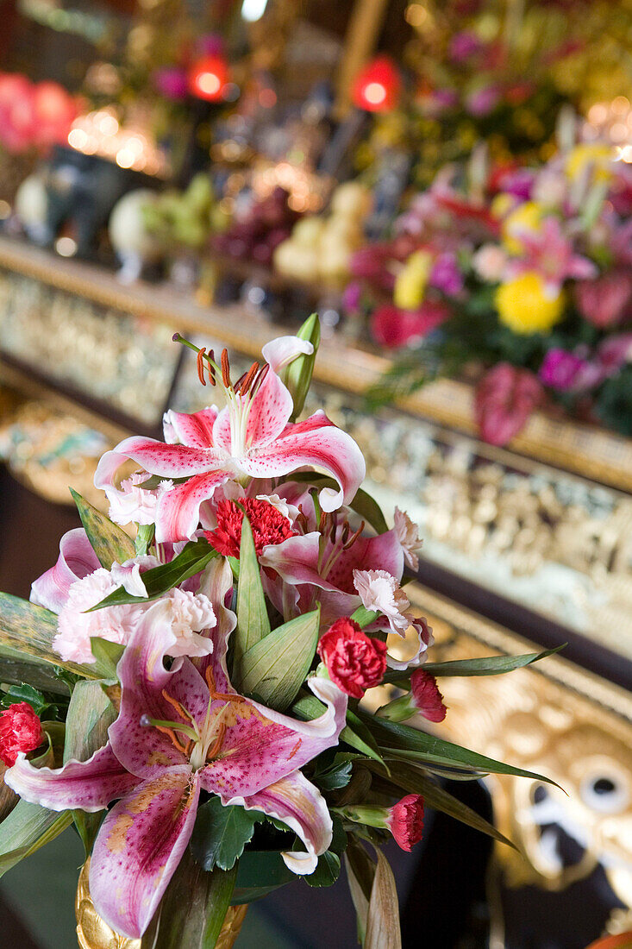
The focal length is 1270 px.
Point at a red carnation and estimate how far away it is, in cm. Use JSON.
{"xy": [259, 524], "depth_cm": 67.8}
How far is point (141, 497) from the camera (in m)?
0.708
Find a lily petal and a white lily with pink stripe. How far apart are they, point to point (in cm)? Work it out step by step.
Lily petal: pixel (141, 848), depth ≈ 64.5 cm
White lily with pink stripe: pixel (239, 446), depth ≈ 71.2 cm
Offset across the image ≈ 21.1 cm
Depth offset = 71.2 - 64.5 = 6.7 cm
Straight-line distance = sqrt(offset across the image^2 + depth offset^2) = sqrt(21.1^2 + 6.7^2) = 22.1 cm
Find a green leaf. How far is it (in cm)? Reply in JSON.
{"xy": [436, 750], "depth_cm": 70.1}
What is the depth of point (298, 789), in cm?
66.4
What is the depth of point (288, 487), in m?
0.744
